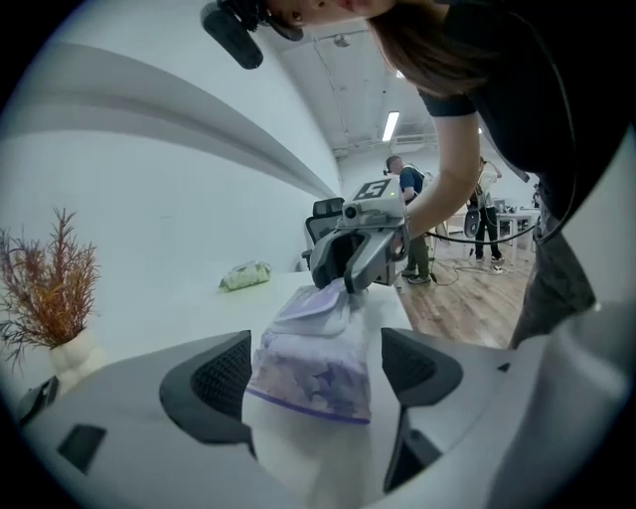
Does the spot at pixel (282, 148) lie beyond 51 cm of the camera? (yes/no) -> Yes
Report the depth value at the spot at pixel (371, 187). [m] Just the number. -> 0.22
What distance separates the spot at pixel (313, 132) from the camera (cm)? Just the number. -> 188
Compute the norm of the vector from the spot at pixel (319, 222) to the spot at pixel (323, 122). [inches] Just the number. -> 110
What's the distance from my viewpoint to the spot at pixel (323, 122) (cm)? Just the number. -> 264
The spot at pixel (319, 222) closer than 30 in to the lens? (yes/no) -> No
